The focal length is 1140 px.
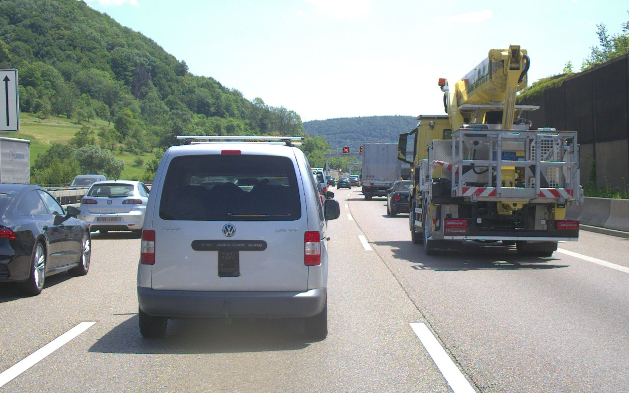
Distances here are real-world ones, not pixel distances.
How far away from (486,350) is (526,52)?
10.3 meters

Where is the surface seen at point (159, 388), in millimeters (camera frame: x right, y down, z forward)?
(-1109, 1370, 8206)

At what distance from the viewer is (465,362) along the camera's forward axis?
9.42 meters

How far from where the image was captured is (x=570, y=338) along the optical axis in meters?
10.9

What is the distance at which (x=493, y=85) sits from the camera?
2088cm

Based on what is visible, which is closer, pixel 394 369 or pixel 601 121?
pixel 394 369

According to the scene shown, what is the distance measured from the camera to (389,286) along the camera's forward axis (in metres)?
15.8

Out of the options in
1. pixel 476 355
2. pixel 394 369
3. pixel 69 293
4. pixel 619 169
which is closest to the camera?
pixel 394 369

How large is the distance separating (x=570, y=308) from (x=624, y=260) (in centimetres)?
809

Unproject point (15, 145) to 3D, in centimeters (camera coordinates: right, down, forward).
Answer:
(-770, -131, 2948)

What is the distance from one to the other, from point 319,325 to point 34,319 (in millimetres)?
3680

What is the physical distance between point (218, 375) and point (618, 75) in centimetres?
3334

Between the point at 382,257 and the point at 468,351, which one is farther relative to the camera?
the point at 382,257

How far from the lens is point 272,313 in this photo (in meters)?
9.56

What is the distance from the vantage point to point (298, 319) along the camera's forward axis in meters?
9.65

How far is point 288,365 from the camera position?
30.4 feet

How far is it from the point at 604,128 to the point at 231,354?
3480 cm

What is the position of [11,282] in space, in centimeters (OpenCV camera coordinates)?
(-353, 100, 1335)

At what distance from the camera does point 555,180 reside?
2073cm

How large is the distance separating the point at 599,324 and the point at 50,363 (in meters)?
5.71

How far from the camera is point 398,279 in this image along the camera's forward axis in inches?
672

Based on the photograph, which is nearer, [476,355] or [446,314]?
[476,355]

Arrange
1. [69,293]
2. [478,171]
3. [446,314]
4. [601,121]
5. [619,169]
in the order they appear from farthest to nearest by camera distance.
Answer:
1. [601,121]
2. [619,169]
3. [478,171]
4. [69,293]
5. [446,314]
